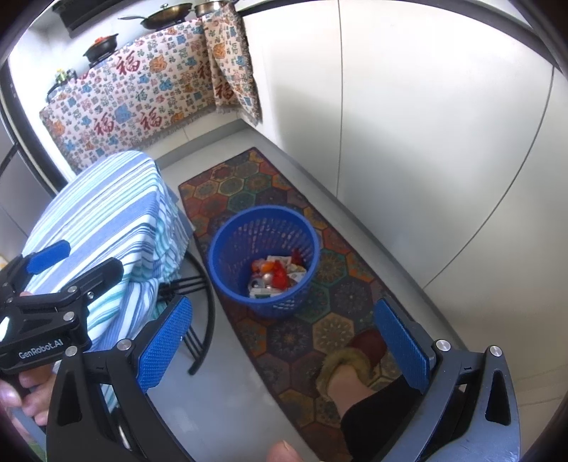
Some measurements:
Please compute the straight-line distance between the trash near column 277, row 275 and the basket near column 227, row 244.
=> About 158 millimeters.
Camera distance of the spot at pixel column 276, row 92?
=> It's roughly 651 millimeters from the lens.
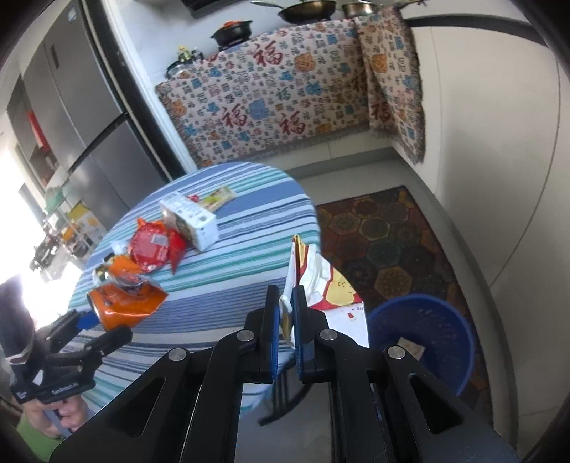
Please compute the straight-line distance between the bench near column 249, row 213 and the spot at pixel column 324, row 359.
=> About 286 millimeters.
Camera distance of the bench near column 249, row 213?
=> It's roughly 336 millimeters from the lens.
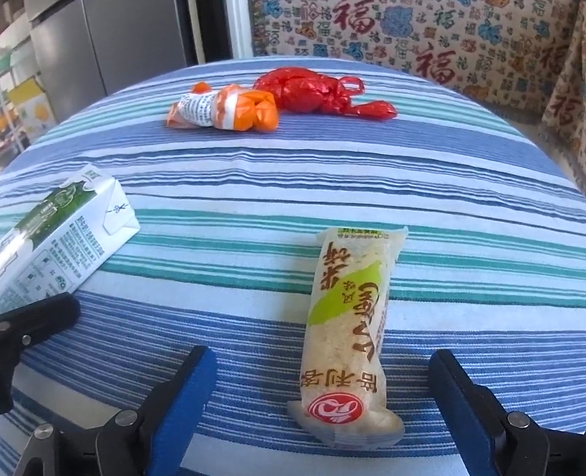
Please compute the straight-line distance between the spot at pixel column 349, row 239 and the spot at pixel column 73, row 277.
=> About 134 millimeters.
Camera distance of the spot at pixel column 73, row 277?
=> It's roughly 132 millimeters from the lens.
